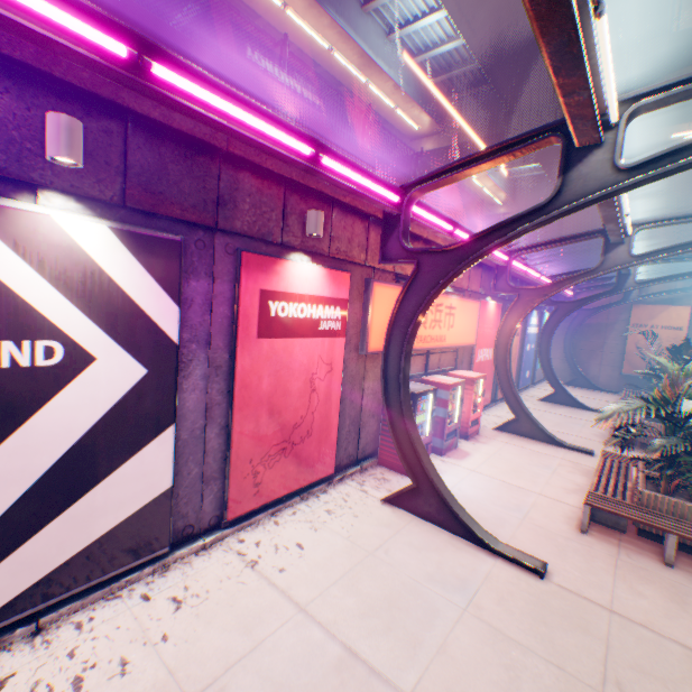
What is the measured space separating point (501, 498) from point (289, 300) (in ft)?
20.5

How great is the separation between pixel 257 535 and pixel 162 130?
19.9 ft

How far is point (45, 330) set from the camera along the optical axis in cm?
369

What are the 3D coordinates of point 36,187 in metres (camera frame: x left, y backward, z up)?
(3.22, -3.66, 1.64)

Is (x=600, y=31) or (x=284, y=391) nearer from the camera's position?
(x=600, y=31)

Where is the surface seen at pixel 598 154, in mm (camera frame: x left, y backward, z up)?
(-3497, -4990, 2660)

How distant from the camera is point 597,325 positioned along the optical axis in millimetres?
23991

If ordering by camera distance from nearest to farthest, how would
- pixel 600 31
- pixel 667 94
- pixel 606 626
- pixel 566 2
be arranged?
pixel 566 2 < pixel 600 31 < pixel 667 94 < pixel 606 626

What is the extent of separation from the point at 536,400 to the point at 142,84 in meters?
19.6

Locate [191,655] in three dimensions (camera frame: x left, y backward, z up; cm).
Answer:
(167, -389, -333)

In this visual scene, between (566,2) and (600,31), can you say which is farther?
(600,31)

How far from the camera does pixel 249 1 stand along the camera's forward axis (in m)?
11.9

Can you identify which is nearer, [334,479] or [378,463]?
[334,479]

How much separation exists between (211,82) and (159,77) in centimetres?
55

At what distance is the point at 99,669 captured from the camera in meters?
3.66

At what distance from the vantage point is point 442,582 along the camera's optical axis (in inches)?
208

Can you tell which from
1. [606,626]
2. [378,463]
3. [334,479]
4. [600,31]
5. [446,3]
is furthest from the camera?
[446,3]

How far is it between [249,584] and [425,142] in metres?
22.0

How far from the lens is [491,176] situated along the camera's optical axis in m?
25.7

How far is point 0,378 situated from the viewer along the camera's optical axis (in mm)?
3470

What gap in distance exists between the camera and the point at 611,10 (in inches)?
507

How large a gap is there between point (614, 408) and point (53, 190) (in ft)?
29.9

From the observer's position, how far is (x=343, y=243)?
7268 millimetres
